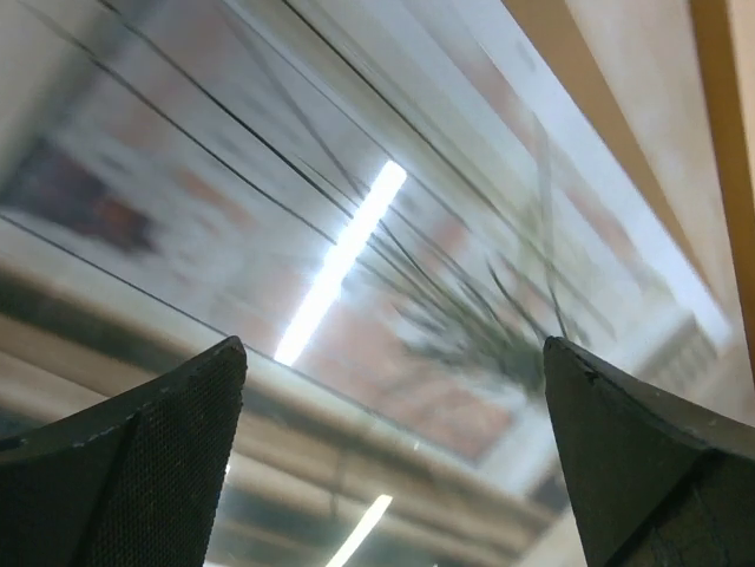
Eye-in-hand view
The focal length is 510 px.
Query: L/R offset to the frame rail from the tips? Round it.
Result: Right by 0.19 meters.
Query: If we only count the gripper's forward direction, how far is the frame rail from the fingertips? Round it.
Result: 0.13 meters.
